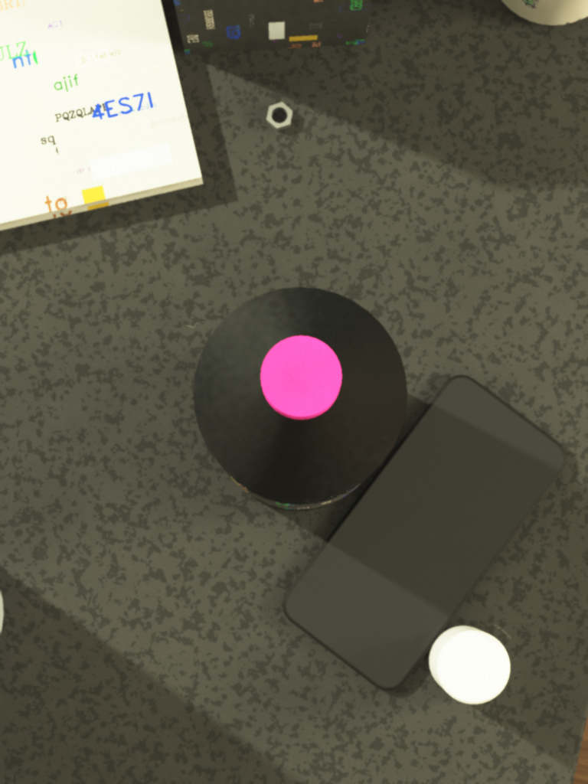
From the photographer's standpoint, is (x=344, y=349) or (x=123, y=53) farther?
(x=123, y=53)

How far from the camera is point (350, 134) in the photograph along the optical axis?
3.340 ft

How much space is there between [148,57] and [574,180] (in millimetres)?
238

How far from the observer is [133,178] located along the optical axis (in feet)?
3.268

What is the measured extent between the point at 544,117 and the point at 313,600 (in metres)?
0.288

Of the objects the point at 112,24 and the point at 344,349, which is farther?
the point at 112,24

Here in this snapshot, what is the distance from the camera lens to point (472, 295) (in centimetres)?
101.1

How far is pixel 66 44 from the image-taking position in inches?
39.44

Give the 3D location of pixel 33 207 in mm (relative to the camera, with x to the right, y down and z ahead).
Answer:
(-138, -97, 995)

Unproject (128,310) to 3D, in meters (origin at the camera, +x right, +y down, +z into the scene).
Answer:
(-0.089, -0.044, 1.010)

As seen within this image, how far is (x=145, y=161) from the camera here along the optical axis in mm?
997

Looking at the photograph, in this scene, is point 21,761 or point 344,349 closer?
point 344,349

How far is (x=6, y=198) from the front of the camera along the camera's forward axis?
99.5 centimetres

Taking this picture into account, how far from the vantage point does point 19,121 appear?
998mm

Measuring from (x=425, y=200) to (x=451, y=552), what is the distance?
19.0cm

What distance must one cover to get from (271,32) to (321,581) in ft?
0.949

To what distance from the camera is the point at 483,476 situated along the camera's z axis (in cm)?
99.5
